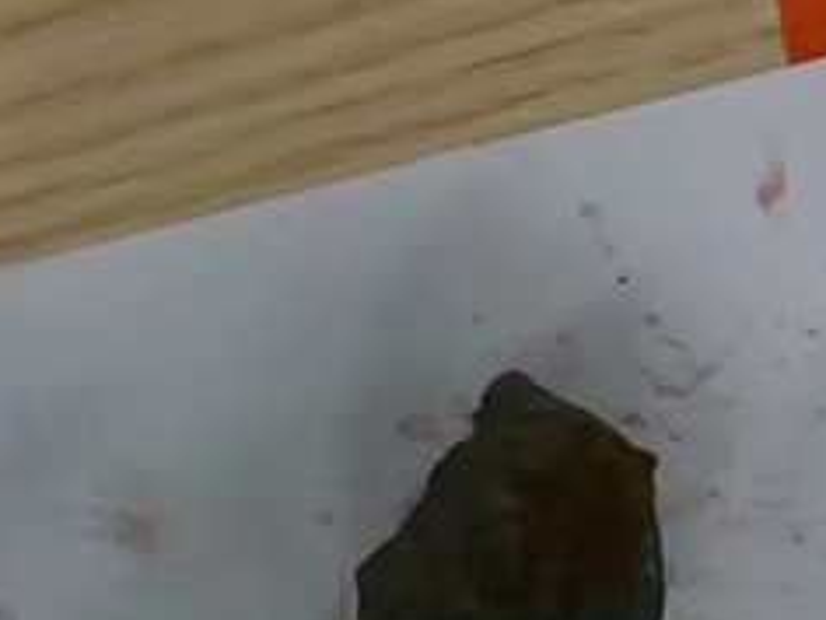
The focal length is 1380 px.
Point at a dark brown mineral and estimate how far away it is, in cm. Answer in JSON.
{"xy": [519, 572], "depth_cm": 10.8}
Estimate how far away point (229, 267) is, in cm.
11.6
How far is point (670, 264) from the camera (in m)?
0.113
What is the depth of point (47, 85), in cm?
11.1
